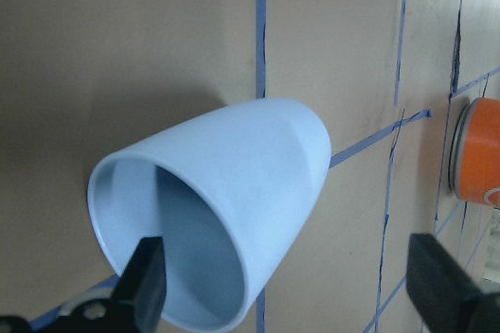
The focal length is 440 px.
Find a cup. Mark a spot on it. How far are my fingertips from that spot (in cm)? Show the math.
Where the fingertips would meet: at (286, 245), depth ≈ 15.9 cm
Cup: at (224, 184), depth ≈ 15.5 cm
Forward = object depth − fingertip depth = 15.5 − 15.9 = -0.4 cm
Right of the fingertips ≈ -2.2 cm
Down from the fingertips ≈ -2.2 cm
Distance = √(forward² + right² + down²) = √((-0.4)² + (-2.2)² + (-2.2)²) = 3.1 cm
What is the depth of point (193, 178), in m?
0.149
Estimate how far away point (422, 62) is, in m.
0.524
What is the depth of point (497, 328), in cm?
9.2
